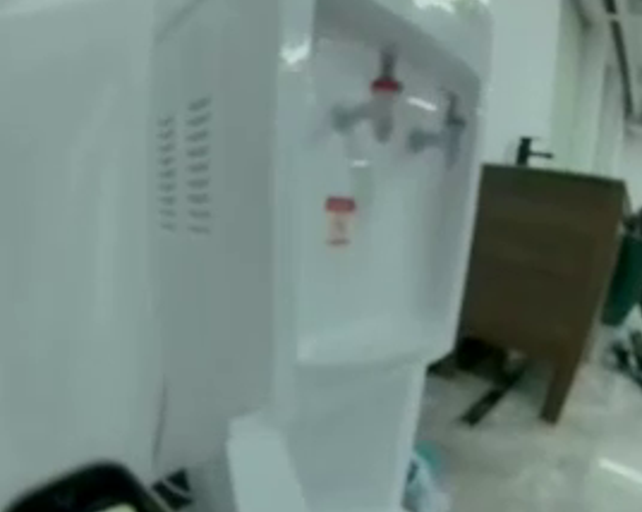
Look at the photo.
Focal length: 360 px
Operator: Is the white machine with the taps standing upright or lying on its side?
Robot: Standing upright
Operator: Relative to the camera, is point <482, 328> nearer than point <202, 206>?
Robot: no
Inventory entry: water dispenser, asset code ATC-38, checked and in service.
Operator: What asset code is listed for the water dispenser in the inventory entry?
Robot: The asset code listed is ATC-38.
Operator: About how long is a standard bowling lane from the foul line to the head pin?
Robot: About 60 feet (18 metres)
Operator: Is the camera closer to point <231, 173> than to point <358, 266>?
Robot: yes
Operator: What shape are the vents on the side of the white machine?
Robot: Short, narrow slits
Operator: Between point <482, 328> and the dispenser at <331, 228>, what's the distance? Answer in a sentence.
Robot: The dispenser at <331, 228> lies at a distance from point <482, 328> of about 94.9 cm.
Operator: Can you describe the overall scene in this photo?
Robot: A white water dispenser with taps on its front stands in the foreground of a bright indoor space. Behind it to the right is a brown wooden cabinet with a black faucet on top, standing on a pale, shiny floor. The picture is somewhat blurry.
